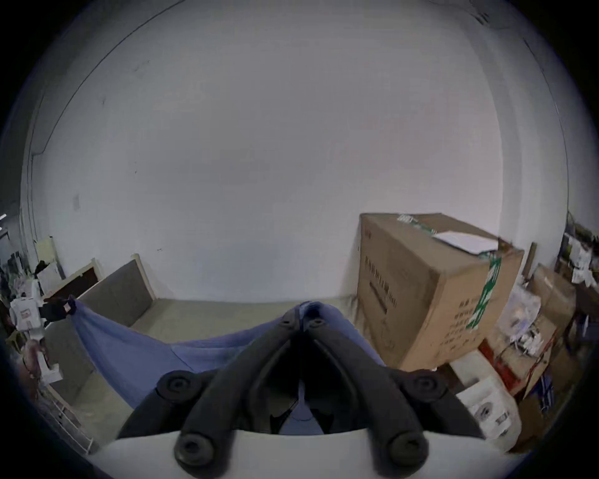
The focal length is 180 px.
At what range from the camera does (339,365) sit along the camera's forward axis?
0.195 feet

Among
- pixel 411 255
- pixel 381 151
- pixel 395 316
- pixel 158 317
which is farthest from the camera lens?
pixel 158 317

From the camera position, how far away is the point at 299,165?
0.798 meters

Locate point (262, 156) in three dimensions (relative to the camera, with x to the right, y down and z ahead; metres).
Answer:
(-0.177, -0.403, 0.784)

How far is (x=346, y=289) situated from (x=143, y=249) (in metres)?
1.424

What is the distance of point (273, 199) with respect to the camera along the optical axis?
0.853m

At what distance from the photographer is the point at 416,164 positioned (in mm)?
772

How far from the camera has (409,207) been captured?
852mm

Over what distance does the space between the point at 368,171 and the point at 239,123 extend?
0.686 meters

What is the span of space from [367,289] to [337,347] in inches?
33.98

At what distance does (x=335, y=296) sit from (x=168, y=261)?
1125mm

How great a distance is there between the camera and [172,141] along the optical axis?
731mm

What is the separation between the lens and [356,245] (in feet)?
3.056

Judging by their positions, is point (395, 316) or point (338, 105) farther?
point (338, 105)

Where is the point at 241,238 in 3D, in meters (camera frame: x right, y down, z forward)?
(-0.309, -0.006, 0.919)

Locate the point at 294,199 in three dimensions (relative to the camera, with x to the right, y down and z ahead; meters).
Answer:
(-0.026, -0.199, 0.854)

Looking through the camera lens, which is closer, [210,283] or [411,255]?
[411,255]

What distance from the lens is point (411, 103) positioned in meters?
0.646

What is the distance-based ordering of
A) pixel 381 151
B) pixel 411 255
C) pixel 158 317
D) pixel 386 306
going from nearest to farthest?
pixel 411 255
pixel 386 306
pixel 381 151
pixel 158 317

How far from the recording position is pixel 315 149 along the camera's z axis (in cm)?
77.3

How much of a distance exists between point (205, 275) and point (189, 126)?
2.913ft

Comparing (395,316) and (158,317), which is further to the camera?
(158,317)

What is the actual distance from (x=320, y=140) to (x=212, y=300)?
45.94 inches
